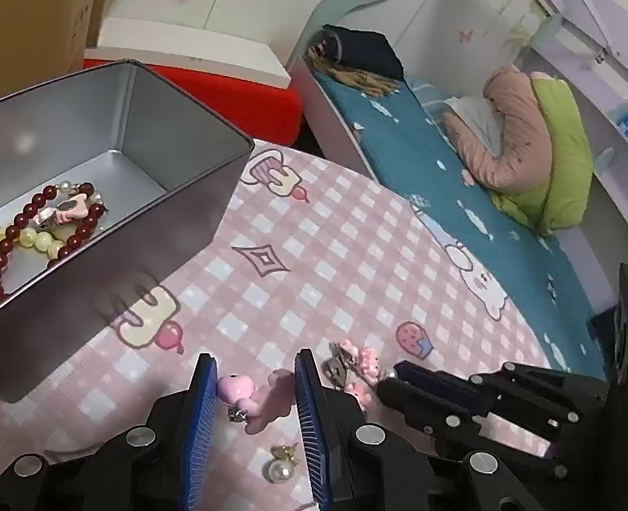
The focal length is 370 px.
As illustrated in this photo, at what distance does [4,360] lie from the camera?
8.3 cm

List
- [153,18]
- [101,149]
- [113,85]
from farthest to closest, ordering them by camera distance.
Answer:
[153,18] > [101,149] > [113,85]

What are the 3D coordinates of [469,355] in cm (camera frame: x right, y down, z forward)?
(12.0, 7.2, 25.9)

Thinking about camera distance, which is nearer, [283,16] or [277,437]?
[277,437]

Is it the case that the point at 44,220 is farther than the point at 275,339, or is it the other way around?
the point at 275,339

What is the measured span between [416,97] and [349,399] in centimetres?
177.8

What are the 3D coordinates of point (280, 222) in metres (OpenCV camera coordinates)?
(-0.021, -0.021, 0.240)

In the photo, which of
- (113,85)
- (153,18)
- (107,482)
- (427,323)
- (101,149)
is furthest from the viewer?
(153,18)

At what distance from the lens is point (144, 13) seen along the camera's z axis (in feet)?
3.390

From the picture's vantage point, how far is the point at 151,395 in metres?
0.139

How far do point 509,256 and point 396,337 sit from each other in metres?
1.075

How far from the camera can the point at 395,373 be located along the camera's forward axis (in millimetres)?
201

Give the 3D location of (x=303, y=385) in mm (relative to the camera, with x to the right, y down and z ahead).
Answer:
(-2, 36, 100)

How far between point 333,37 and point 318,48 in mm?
87

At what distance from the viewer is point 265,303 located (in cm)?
19.7

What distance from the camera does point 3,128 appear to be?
0.386 feet

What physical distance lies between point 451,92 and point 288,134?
1.063 meters

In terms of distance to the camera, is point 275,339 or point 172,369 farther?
point 275,339

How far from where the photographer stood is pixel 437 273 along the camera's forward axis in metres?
0.296

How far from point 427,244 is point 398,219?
33 mm

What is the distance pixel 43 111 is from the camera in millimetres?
134

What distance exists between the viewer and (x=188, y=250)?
0.177 meters

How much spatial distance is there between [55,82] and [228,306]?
0.143m
